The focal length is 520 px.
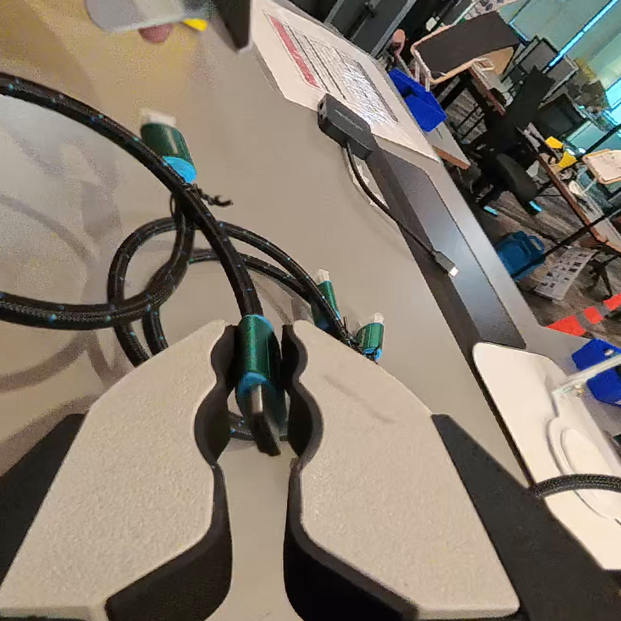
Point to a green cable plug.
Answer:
[254, 363]

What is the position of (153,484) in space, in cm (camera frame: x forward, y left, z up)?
(7.6, 2.5, -2.8)

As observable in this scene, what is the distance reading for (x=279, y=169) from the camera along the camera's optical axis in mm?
418

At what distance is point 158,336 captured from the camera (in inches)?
9.01

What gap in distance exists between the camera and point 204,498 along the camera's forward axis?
0.245 feet

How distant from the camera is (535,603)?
63 millimetres

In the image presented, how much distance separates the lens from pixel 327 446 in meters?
0.086

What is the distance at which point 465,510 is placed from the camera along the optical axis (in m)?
0.076

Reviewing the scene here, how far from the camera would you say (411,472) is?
8.2 cm

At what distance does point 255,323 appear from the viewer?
127 mm
